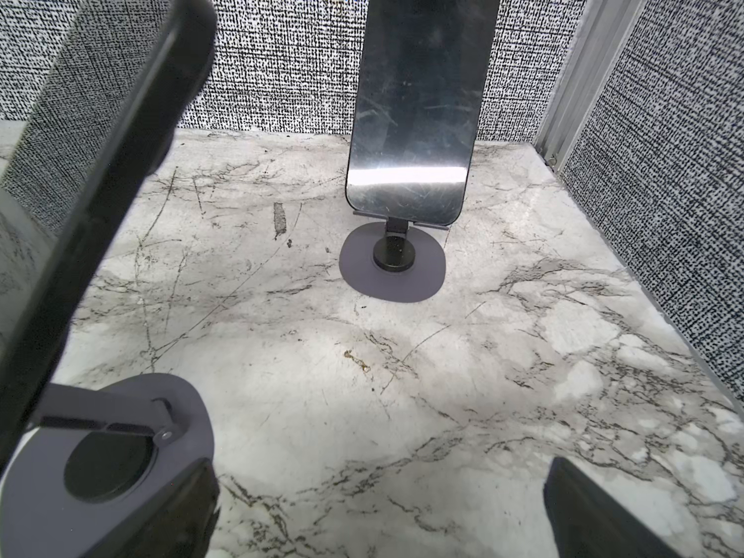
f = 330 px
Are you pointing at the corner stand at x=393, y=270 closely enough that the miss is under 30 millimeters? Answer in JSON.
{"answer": true}
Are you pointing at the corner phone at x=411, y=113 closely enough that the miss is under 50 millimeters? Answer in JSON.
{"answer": false}
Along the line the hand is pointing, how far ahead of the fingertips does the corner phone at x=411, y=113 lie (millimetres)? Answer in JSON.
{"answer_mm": 153}
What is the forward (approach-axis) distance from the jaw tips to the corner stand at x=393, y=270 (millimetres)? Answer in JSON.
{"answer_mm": 171}
